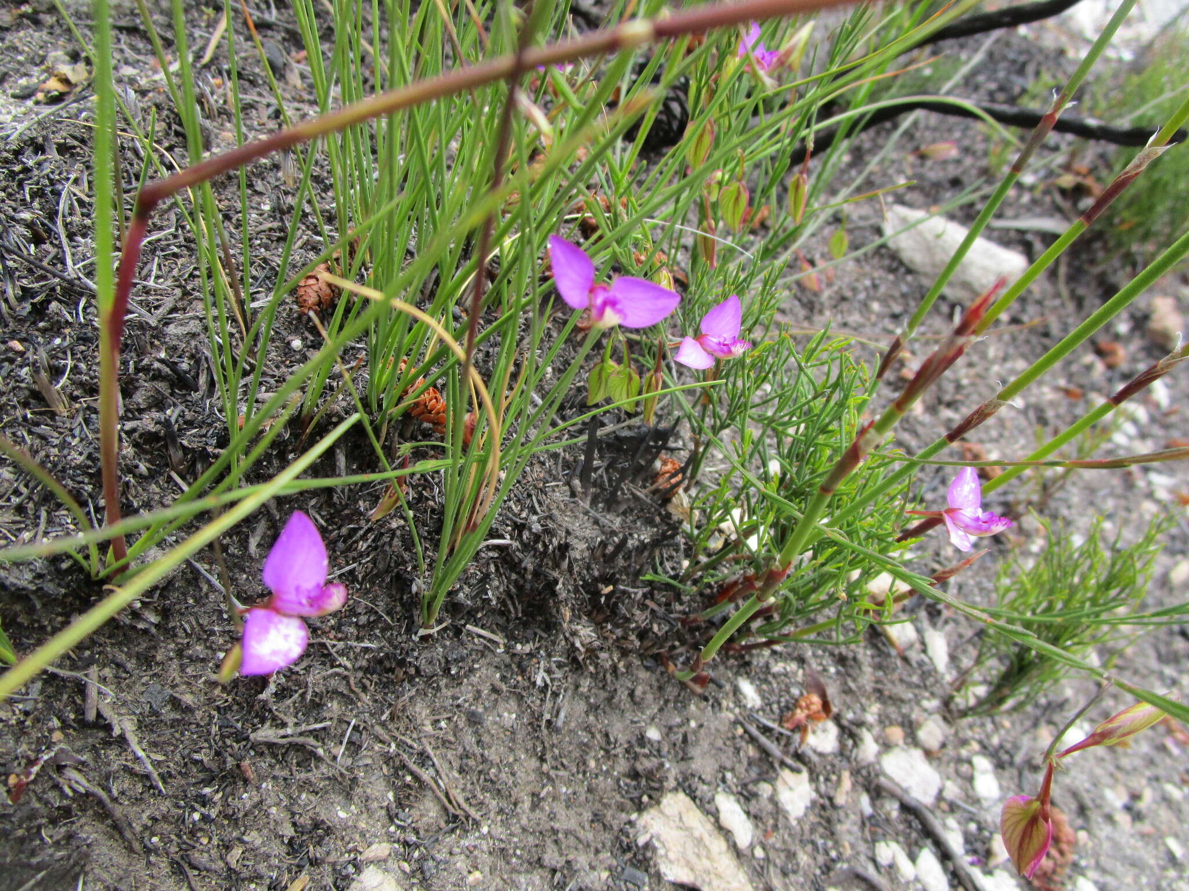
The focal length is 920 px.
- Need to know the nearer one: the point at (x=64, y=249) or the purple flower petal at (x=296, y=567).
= purple flower petal at (x=296, y=567)
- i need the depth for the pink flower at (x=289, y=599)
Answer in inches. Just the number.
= 5.9
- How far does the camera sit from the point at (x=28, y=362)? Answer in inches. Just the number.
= 8.1
